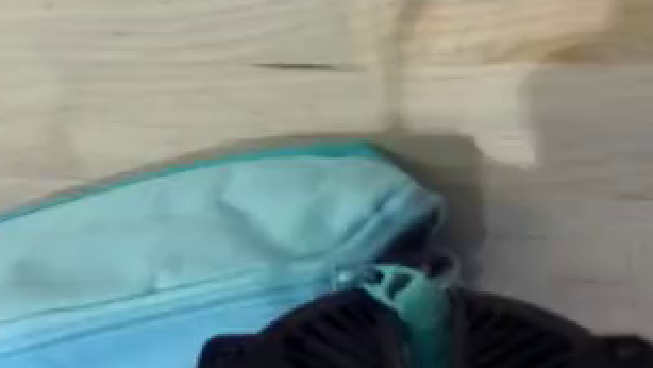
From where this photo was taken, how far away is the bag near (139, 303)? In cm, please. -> Roughly 24.2 centimeters
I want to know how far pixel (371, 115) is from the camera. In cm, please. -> Roughly 28.4 centimeters
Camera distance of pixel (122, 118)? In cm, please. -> Roughly 31.6 centimeters
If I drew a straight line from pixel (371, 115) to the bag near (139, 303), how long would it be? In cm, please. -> Roughly 10.3 centimeters
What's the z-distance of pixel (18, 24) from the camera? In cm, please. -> Roughly 32.2 centimeters
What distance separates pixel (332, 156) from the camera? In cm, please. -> Roughly 27.8 centimeters
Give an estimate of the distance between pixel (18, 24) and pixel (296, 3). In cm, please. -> Roughly 11.4 centimeters
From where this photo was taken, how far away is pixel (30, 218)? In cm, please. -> Roughly 29.1 centimeters
